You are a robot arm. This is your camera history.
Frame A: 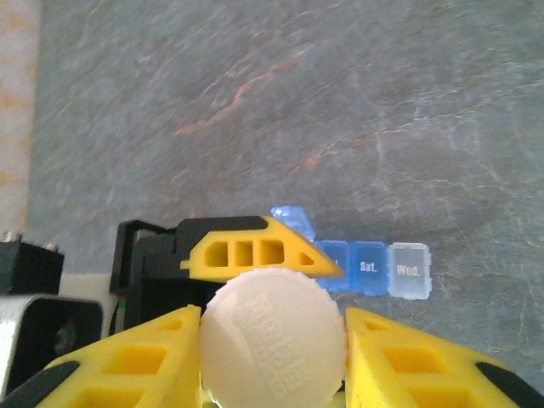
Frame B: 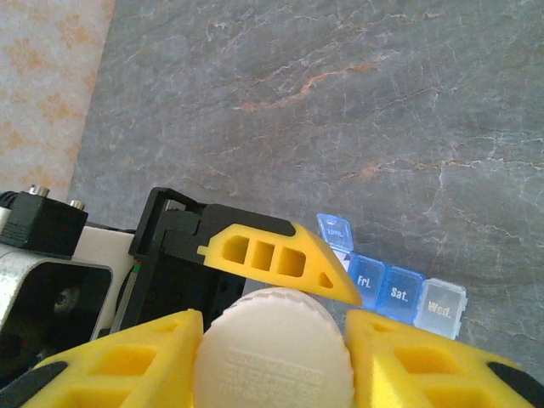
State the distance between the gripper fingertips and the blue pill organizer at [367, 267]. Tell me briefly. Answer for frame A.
Close to 7.0 inches.
